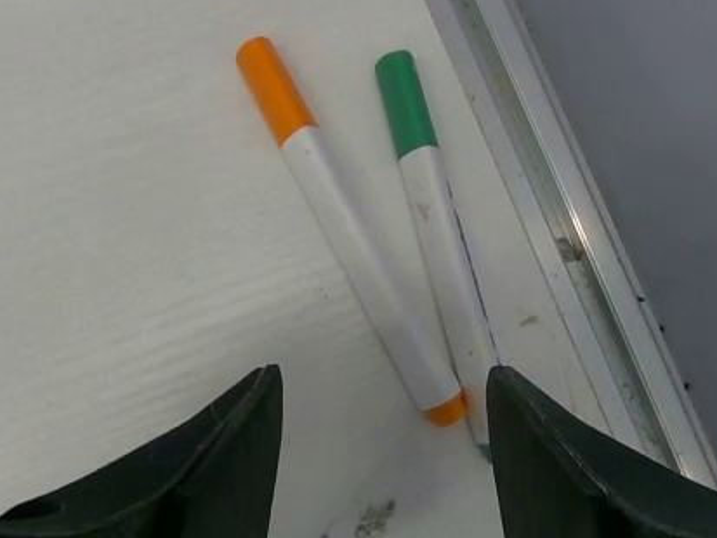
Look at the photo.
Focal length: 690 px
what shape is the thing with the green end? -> it's a long, thin cylinder.
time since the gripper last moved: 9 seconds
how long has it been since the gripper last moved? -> it's been 9 seconds since the gripper last moved.
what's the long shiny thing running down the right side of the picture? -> a metal rail
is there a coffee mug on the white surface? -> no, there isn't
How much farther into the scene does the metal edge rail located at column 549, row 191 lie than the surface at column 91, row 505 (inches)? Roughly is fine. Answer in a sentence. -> Taking the surface at column 91, row 505 as the reference, the metal edge rail located at column 549, row 191 is farther away by 6 inches.
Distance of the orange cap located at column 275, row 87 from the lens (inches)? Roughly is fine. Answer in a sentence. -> The z-distance from the camera to the orange cap located at column 275, row 87 is 8 inches.
